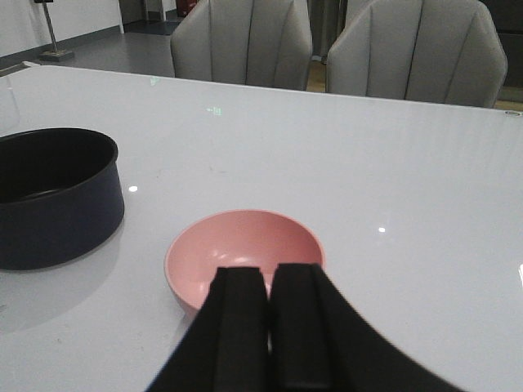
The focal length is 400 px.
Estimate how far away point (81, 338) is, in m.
0.342
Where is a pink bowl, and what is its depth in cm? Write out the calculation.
Position in the image: (239, 237)
Opposite edges: (167, 276), (309, 231)
Size in the image = √((309 − 167)² + (276 − 231)²) = 149 px
True size ≈ 14.1 cm
Distance = focal length × true size ÷ size in the image = 400 × 14.1 ÷ 149 = 37.9 cm
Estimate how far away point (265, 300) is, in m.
0.100
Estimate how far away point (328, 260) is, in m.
0.423
